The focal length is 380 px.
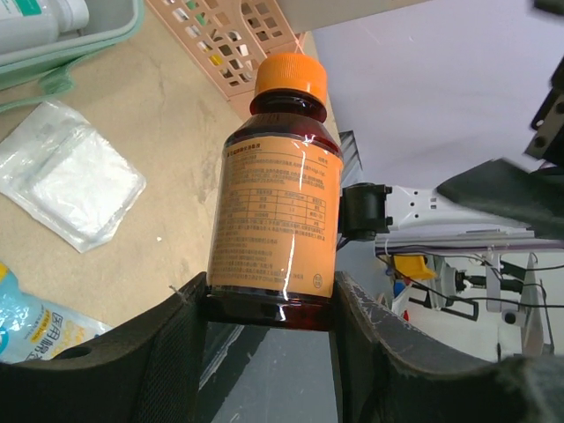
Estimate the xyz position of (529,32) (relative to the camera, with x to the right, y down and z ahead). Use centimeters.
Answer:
(42.0, -30.4, 62.3)

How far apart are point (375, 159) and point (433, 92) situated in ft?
0.635

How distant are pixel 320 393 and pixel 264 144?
64.7 centimetres

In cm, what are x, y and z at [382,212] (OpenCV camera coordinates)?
(15.0, 0.2, 56.3)

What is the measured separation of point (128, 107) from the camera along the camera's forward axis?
14.88 inches

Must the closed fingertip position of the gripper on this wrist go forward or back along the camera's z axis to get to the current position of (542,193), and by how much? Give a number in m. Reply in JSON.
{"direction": "forward", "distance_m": 0.029}

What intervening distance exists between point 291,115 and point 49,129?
0.852ft

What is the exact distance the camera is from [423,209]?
1.792ft

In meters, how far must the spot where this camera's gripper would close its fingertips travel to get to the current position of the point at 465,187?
0.095

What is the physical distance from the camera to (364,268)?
88.1 cm

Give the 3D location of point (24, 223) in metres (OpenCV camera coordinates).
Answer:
(-0.195, 0.009, 0.292)

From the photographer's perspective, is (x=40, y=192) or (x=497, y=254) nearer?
(x=40, y=192)

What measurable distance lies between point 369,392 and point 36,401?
5.7cm

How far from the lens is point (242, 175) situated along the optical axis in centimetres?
12.2

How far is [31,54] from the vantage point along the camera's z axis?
22.6 cm

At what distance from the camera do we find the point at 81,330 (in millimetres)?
313

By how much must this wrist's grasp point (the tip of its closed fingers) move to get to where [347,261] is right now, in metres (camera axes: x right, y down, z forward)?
(0.142, 0.079, 0.650)

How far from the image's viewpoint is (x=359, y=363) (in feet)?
0.284

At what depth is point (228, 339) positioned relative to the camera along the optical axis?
1.535ft

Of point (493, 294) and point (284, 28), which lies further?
point (493, 294)

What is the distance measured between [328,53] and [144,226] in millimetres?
589

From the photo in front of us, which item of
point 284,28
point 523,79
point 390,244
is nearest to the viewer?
point 284,28

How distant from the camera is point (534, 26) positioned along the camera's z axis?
0.616 meters

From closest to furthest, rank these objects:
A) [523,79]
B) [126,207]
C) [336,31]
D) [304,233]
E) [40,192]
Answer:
1. [304,233]
2. [40,192]
3. [126,207]
4. [523,79]
5. [336,31]

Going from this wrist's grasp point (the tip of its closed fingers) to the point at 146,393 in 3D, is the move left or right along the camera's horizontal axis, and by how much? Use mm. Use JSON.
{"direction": "left", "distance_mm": 24}

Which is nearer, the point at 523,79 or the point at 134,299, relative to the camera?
the point at 134,299

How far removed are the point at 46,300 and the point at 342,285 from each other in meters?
0.269
